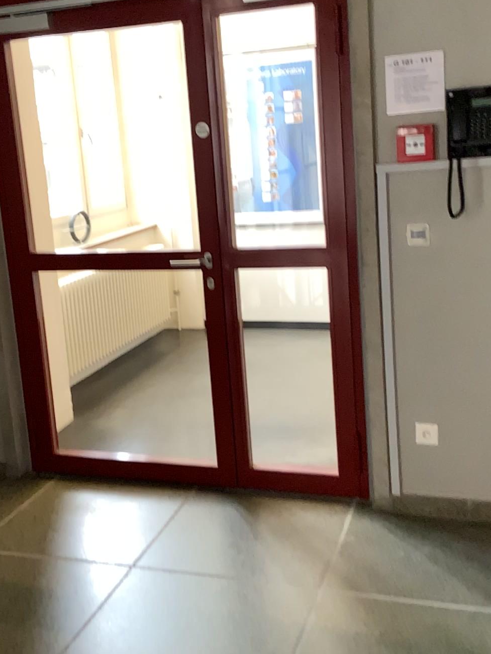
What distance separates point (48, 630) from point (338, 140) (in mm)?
2023

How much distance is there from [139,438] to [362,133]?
2075mm

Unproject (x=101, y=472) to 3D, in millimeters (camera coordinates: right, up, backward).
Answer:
(-683, -688, -3849)

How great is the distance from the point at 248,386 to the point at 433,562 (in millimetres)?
2106

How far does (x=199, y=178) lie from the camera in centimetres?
334

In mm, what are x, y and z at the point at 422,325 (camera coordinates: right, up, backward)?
(700, 7, -3184)

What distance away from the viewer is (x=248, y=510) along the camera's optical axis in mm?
3459

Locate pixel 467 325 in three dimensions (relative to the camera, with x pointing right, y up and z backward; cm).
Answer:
(86, 1, -312)

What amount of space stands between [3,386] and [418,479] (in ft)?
6.58

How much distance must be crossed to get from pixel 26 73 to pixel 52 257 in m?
1.02

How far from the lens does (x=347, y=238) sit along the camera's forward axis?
10.3 feet

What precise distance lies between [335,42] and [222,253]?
3.20 ft

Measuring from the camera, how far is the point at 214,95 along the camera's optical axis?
327 cm

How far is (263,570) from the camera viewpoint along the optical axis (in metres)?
2.99

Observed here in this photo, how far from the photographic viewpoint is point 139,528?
336 centimetres

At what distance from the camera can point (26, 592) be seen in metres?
2.95

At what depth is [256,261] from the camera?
11.2 ft

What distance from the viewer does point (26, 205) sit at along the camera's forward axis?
3721 mm
